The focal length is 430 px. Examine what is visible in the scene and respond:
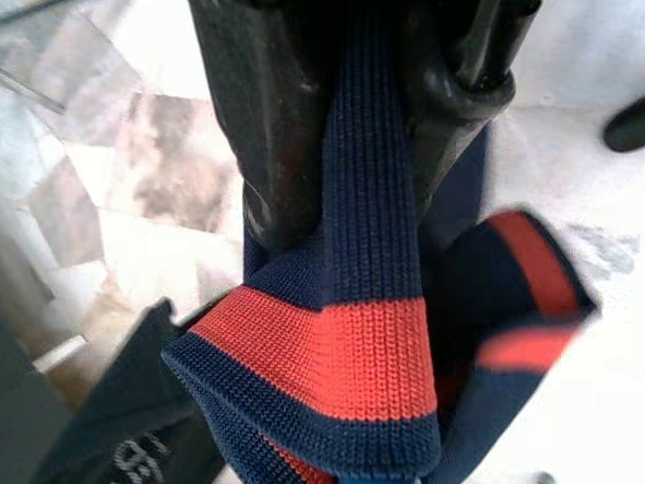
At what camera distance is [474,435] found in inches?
3.82

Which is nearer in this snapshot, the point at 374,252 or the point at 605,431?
the point at 374,252

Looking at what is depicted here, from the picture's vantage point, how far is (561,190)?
0.76 m

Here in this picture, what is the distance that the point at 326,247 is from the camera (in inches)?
2.47

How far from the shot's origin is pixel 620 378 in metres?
0.84

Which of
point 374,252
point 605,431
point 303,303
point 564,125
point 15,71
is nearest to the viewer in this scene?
point 374,252

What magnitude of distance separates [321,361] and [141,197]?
3.599 ft

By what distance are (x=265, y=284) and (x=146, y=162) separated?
3.412 feet

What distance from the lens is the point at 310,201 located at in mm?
77

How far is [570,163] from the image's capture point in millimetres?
743

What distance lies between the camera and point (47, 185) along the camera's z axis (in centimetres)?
114.9

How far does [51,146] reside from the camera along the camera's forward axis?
3.609 ft

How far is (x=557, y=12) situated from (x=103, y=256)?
1.14 metres

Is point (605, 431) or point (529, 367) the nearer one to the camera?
point (529, 367)

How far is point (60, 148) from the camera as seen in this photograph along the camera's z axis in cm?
109.2

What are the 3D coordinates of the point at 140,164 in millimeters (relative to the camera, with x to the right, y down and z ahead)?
(-434, -184, 1031)

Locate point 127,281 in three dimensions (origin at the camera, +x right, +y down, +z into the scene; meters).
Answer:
(-0.529, 0.106, 1.172)

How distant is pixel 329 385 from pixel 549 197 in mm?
822

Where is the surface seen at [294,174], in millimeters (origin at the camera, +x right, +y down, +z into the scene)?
(-5, -11, 70)

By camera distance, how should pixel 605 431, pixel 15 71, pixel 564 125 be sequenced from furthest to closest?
pixel 15 71 > pixel 605 431 > pixel 564 125

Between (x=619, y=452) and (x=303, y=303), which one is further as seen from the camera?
(x=619, y=452)

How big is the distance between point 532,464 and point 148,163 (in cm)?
110.2

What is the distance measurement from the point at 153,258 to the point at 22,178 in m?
0.44
